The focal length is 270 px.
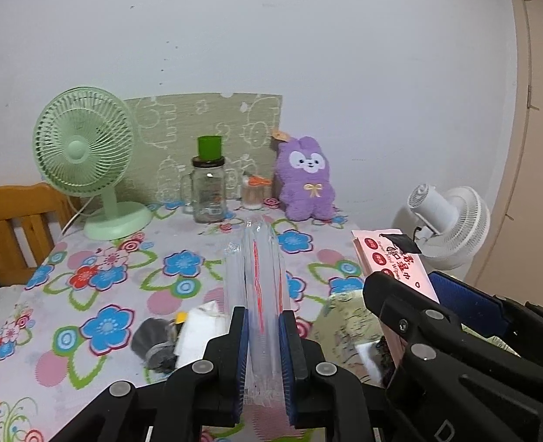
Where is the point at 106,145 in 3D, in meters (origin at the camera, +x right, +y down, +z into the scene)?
(-0.284, -0.138, 0.393)

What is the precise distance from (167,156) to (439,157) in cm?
88.4

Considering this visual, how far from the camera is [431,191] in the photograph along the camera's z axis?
67.4 cm

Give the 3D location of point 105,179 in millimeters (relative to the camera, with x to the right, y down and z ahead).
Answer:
(-309, -84, 430)

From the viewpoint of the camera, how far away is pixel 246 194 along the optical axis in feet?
2.141

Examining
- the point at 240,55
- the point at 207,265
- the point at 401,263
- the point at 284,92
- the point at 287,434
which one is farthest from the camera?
the point at 284,92

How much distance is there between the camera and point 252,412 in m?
0.221

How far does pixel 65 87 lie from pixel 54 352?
2.050ft

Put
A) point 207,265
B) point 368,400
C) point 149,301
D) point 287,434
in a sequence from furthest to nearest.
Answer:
point 207,265
point 149,301
point 287,434
point 368,400

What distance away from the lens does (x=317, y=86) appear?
63.9cm

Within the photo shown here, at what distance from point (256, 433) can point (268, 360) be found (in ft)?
0.553

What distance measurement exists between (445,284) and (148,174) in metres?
0.684

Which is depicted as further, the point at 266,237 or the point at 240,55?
the point at 240,55

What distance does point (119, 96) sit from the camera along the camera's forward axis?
53.5 cm

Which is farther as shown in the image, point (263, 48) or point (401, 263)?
point (263, 48)

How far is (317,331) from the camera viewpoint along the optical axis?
26.1cm

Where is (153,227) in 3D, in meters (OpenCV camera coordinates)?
(-0.261, 0.012, 0.553)

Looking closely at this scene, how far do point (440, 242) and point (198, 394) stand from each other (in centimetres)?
83.4

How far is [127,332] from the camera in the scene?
0.295 metres

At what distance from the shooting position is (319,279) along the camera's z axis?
1.406 feet

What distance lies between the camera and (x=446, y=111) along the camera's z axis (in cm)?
73.6

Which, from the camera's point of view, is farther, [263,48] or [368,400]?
[263,48]

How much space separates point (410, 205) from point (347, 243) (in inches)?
13.37
